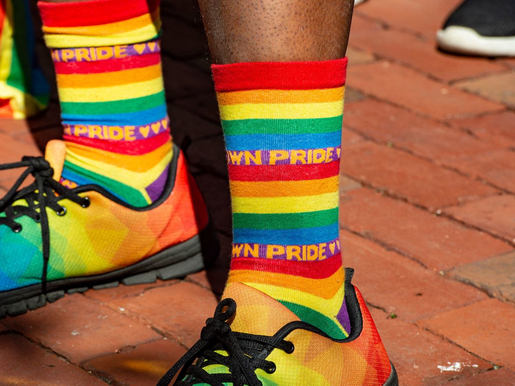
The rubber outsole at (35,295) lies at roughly 1034 mm from the camera.
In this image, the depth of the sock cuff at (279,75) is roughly 843 mm.
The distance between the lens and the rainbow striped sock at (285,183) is 864 mm.
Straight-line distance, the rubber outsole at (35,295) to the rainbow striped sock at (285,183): 278 mm.
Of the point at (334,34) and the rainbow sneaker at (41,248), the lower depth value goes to the point at (334,34).
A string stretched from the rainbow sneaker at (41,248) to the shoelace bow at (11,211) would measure 41 mm.
